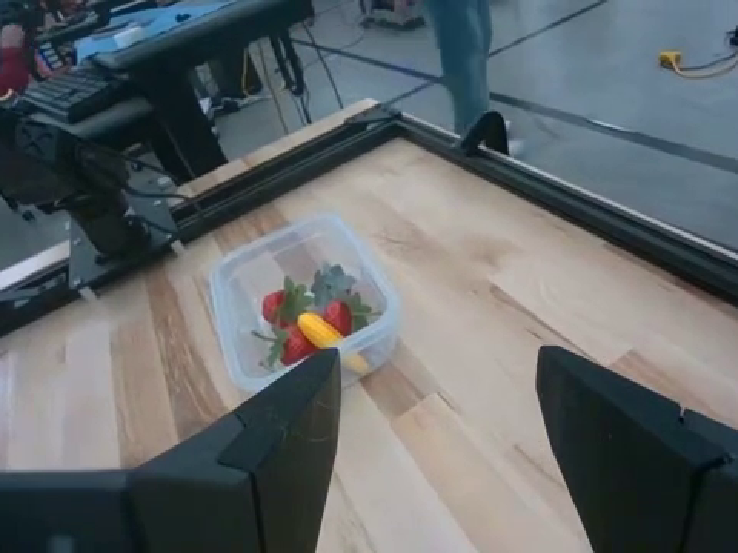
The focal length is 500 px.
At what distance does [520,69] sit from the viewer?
9.616ft

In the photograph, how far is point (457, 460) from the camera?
0.288 m

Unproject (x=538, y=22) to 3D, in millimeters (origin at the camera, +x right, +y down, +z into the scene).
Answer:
(1196, -1786, 3436)

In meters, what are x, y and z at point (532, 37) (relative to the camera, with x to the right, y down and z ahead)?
(1.095, -1.594, 3.268)

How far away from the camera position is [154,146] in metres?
0.977

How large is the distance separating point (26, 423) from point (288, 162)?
399 mm

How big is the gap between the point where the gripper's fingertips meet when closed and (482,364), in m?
0.239

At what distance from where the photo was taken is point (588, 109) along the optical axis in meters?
2.331

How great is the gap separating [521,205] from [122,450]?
1.275 feet

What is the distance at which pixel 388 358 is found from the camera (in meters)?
0.363

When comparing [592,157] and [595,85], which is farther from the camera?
[595,85]

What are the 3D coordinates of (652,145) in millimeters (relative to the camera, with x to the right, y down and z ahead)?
(1155, -534, 1964)

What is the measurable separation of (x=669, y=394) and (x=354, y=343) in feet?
0.625

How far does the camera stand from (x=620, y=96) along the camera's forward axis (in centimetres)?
234.8

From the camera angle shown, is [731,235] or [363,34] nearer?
[731,235]

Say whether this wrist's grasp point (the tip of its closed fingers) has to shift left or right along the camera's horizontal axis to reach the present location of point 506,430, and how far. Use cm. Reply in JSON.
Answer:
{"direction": "right", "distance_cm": 6.7}

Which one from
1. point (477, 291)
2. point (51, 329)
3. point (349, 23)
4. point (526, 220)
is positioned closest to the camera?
point (477, 291)

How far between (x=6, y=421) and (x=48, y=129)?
10.34 inches

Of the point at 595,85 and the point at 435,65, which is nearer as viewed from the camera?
the point at 595,85

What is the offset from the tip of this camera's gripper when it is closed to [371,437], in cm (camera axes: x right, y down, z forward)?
(-1.4, 8.3, 20.9)

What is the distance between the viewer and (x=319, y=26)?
511.1 cm

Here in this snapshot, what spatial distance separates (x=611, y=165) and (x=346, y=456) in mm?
1989

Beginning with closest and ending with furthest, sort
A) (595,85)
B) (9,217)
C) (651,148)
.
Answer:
(651,148)
(595,85)
(9,217)

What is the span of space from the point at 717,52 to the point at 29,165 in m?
3.003

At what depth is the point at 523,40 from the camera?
327.3 cm

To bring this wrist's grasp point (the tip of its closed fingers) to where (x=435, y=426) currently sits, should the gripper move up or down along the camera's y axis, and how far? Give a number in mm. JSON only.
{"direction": "down", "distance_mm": 75}

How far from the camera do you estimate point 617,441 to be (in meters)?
0.072
